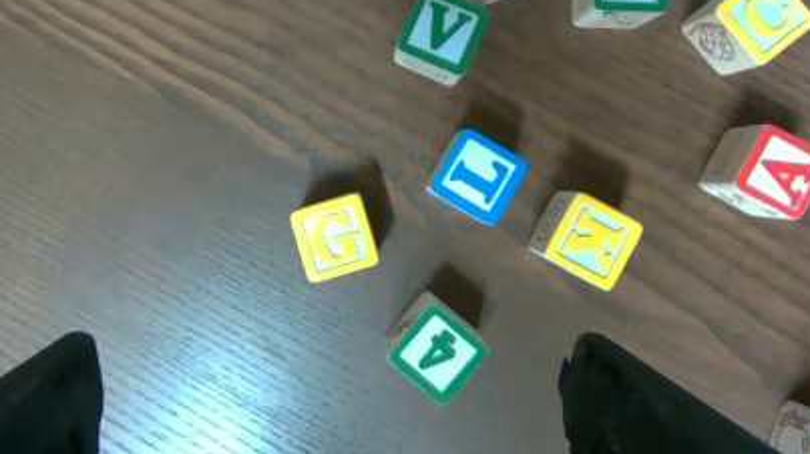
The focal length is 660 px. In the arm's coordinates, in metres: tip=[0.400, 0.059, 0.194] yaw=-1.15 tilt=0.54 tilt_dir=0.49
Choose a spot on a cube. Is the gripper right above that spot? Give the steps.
Cube: pixel (752, 19)
Going straight down, the gripper lands at: (338, 258)
Gap right in the picture ~ 0.166 m
Gap up in the picture ~ 0.099 m
Picture right, in the arm's axes = (cos(yaw), sin(yaw)) = (cos(-1.15), sin(-1.15)) = (0.408, -0.913)
Picture up, in the arm's axes = (-sin(yaw), cos(yaw)) = (0.913, 0.408)
Move = gap right * picture right + gap up * picture up = 0.166 * (0.408, -0.913) + 0.099 * (0.913, 0.408) = (0.158, -0.111) m
New position = tip + move = (0.400, 0.059) + (0.158, -0.111) = (0.558, -0.052) m
Length of the move = sqrt(0.158**2 + (-0.111)**2) = 0.193 m
Lined up (within 0.02 m)? 0.193 >= 0.02, so no
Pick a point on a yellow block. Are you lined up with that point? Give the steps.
Yellow block: pixel (332, 228)
Going straight down, the gripper lands at: (338, 258)
Gap right in the picture ~ -0.003 m
Gap up in the picture ~ 0.013 m
Picture right, in the arm's axes = (cos(yaw), sin(yaw)) = (cos(-1.15), sin(-1.15)) = (0.408, -0.913)
Picture up, in the arm's axes = (-sin(yaw), cos(yaw)) = (0.913, 0.408)
Move = gap right * picture right + gap up * picture up = -0.003 * (0.408, -0.913) + 0.013 * (0.913, 0.408) = (0.011, 0.008) m
New position = tip + move = (0.400, 0.059) + (0.011, 0.008) = (0.411, 0.067) m
Length of the move = sqrt(0.011**2 + 0.008**2) = 0.014 m
Lined up (within 0.02 m)? 0.014 < 0.02, so yes
